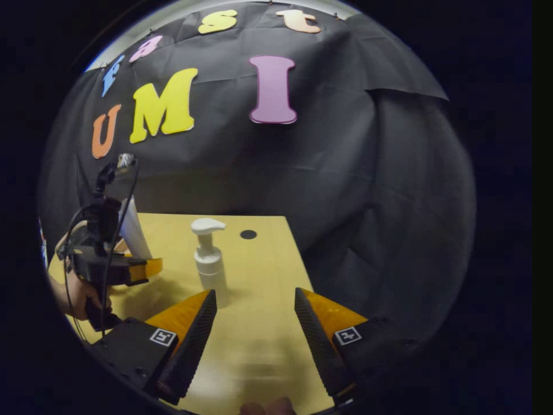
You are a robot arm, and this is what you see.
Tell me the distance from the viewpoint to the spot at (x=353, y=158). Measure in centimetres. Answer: That's 74 cm.
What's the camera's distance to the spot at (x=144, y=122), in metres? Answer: Somewhere near 0.59 m.
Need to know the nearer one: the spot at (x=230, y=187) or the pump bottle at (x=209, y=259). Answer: Looks like the pump bottle at (x=209, y=259).
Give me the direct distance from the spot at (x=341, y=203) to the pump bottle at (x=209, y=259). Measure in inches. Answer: Straight line: 27 in.
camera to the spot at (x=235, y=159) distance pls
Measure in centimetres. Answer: 70 cm or so.
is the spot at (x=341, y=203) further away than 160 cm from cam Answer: Nope.
